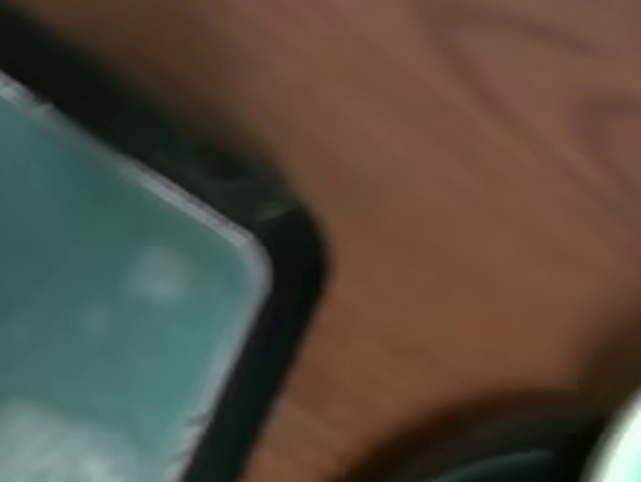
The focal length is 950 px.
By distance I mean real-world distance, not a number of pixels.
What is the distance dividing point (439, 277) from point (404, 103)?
78 mm

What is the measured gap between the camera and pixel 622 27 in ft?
1.67

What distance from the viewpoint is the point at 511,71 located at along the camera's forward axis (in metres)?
0.46

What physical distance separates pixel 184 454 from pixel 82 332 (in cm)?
5.6

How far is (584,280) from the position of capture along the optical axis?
0.45m

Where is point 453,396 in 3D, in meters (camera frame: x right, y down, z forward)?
(0.053, 0.064, 0.397)

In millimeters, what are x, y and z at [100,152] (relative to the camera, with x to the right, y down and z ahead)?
(-81, -32, 338)

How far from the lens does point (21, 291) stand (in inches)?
12.27

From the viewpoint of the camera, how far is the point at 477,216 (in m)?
0.43

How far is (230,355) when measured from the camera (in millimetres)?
343

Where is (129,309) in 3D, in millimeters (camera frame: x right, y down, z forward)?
(-69, 24, 329)

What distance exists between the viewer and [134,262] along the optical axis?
335 millimetres

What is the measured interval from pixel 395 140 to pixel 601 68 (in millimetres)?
135

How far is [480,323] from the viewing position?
414 millimetres

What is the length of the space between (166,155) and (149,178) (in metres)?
0.01

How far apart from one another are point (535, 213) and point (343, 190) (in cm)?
10.0

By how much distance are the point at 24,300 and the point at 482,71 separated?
0.799ft

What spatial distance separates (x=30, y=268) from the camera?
0.32 metres
